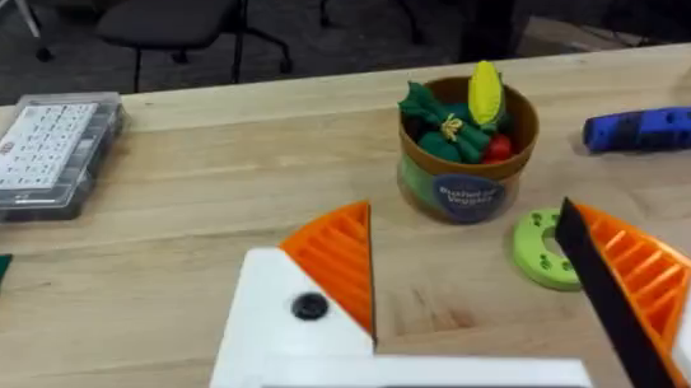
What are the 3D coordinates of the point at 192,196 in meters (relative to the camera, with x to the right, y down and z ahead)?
(-0.193, 0.003, 0.589)

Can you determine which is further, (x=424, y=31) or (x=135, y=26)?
(x=424, y=31)

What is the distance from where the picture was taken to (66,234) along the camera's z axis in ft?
1.774

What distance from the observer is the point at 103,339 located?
50.1 centimetres

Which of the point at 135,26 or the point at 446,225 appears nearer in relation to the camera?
the point at 446,225

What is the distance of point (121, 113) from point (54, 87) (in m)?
2.042

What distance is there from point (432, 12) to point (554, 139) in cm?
210.0

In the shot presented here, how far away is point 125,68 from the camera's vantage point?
2302 mm

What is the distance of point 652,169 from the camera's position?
1.835ft

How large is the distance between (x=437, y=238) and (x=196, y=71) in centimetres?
198.3

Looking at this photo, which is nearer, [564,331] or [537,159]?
[564,331]

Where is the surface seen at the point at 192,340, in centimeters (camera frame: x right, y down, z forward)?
(-15.7, 15.1, 48.1)

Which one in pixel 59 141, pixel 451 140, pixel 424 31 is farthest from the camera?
pixel 424 31

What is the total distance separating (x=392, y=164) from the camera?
1.911ft

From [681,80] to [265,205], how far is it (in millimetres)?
552

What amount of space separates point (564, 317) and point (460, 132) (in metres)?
0.245

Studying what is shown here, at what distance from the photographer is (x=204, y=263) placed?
557 millimetres

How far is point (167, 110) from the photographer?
619 millimetres

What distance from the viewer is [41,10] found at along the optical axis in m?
2.498

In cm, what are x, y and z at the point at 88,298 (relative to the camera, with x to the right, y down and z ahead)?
(-27.5, 11.2, 50.1)

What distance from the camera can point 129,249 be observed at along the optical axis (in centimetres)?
53.0

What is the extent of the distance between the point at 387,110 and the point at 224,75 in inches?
70.61

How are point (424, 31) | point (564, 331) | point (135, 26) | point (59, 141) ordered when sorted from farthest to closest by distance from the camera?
point (424, 31), point (135, 26), point (59, 141), point (564, 331)
